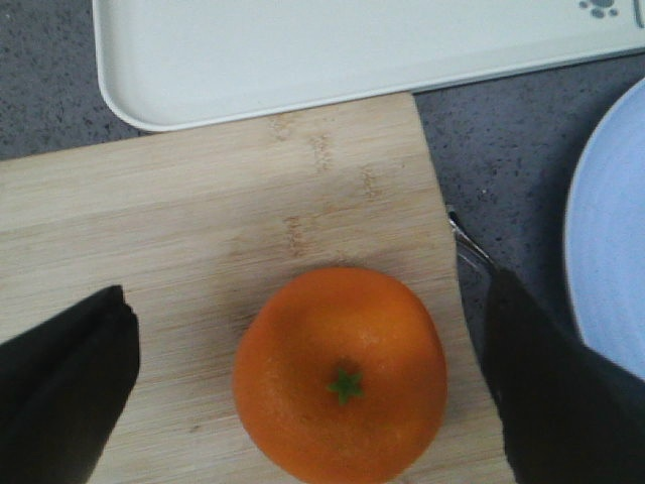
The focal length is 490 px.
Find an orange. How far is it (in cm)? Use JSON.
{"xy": [339, 373], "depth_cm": 15.3}
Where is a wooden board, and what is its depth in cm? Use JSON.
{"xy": [200, 219], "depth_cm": 22.4}
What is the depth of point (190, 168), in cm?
23.0
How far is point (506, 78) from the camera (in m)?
0.26
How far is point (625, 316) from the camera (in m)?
0.23
